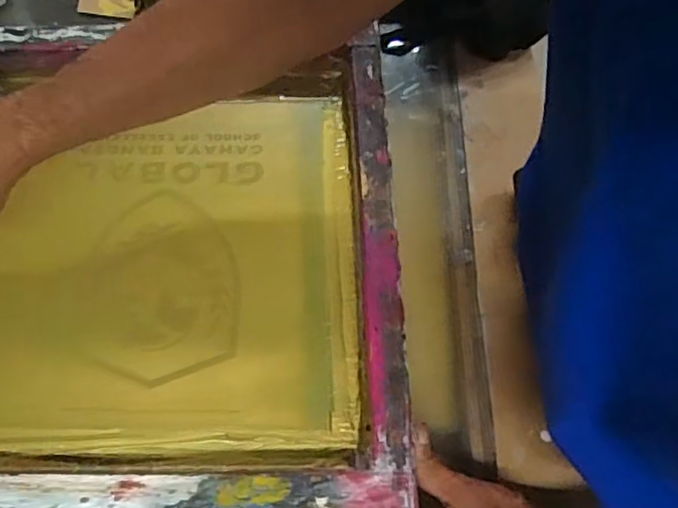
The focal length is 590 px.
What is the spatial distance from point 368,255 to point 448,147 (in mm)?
169

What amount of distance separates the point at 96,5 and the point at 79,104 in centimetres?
26.3

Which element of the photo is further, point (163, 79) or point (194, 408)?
point (194, 408)

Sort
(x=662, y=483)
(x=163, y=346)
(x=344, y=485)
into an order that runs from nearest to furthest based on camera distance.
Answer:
(x=662, y=483) → (x=344, y=485) → (x=163, y=346)

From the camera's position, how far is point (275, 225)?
0.502 m

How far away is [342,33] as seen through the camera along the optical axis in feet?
1.236

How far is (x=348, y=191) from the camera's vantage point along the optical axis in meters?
0.517

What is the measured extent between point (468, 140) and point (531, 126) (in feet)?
0.201

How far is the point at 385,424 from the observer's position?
1.391ft

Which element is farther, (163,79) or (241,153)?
(241,153)

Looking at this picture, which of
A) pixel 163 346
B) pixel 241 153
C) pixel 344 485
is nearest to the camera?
pixel 344 485

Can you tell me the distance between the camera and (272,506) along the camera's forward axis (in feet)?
1.306

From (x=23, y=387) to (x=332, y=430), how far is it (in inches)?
9.40

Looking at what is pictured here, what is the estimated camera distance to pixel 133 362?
1.487ft

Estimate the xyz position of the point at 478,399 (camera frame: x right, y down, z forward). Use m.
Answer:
(0.106, 0.114, 0.503)

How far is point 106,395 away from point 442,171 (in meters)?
0.351

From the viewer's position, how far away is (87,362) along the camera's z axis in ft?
1.471

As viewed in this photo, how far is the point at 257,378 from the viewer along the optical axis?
18.19 inches

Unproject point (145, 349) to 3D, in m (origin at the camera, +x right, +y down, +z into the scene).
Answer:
(-0.153, 0.076, 0.458)

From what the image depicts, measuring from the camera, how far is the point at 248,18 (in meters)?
0.355

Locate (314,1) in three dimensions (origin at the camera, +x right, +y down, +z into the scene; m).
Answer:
(-0.015, -0.151, 0.349)

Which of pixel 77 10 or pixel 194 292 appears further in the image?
pixel 77 10

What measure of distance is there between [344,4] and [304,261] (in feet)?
0.703
